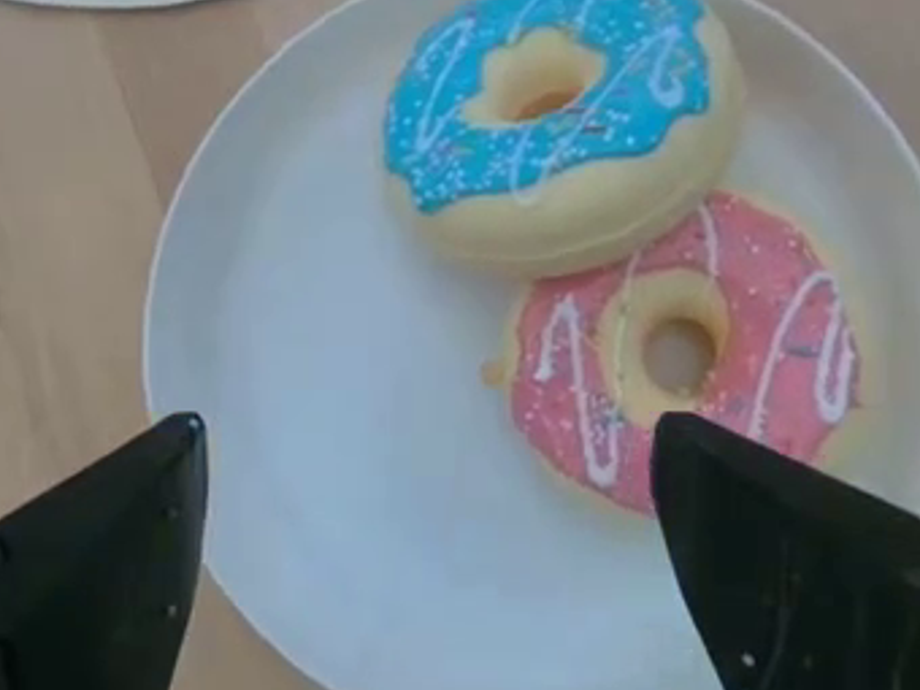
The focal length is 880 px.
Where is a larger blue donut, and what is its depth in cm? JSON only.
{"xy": [629, 12], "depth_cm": 19.2}
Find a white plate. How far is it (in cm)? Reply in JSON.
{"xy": [461, 593], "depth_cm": 22.7}
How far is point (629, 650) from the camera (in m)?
0.209
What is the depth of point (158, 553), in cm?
8.5
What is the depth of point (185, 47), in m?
0.265
